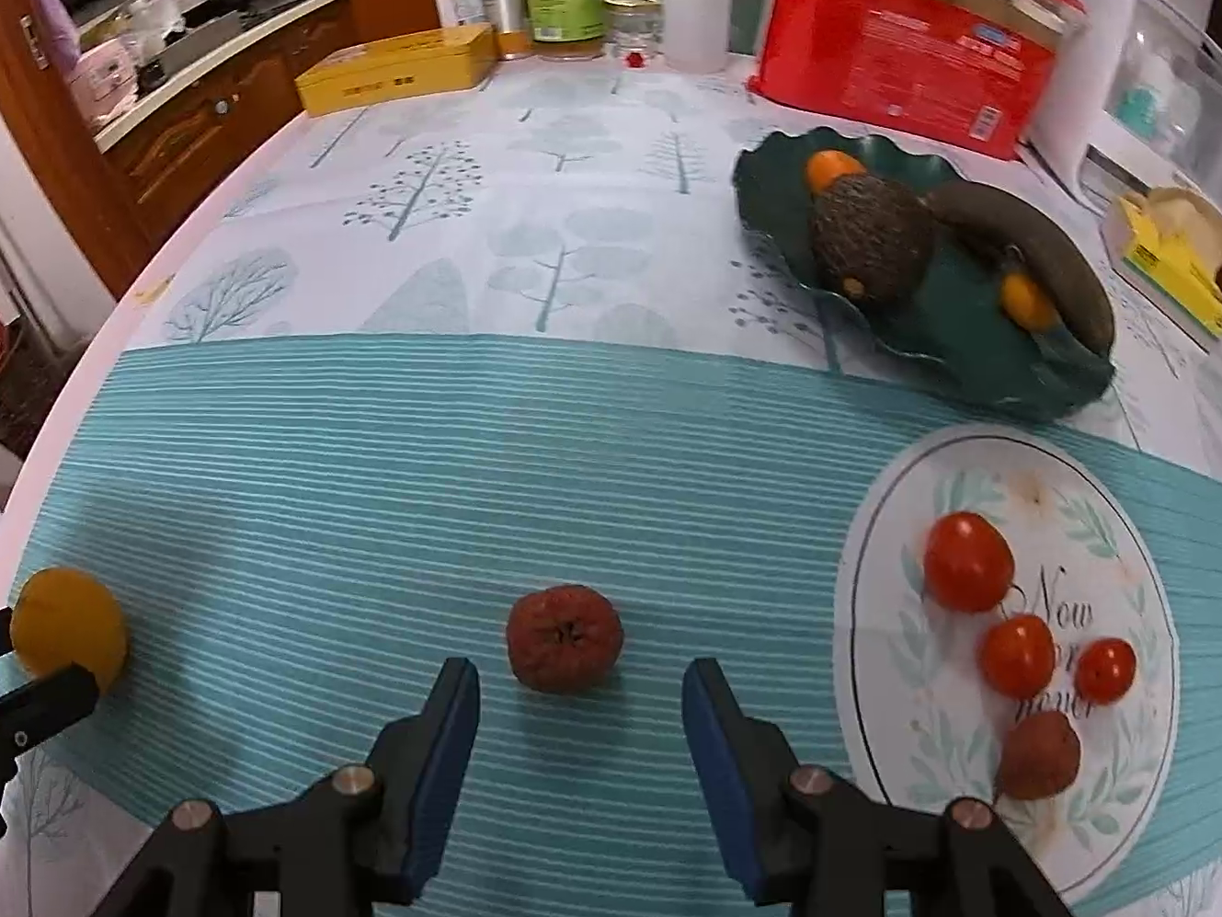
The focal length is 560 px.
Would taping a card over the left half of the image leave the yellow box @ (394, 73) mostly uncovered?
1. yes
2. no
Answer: 2. no
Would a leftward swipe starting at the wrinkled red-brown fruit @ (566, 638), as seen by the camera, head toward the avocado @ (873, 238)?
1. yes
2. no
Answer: 2. no
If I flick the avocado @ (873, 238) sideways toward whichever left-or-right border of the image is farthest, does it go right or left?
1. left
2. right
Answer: 1. left
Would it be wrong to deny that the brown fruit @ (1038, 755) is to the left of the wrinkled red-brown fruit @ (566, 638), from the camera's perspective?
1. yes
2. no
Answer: 2. no
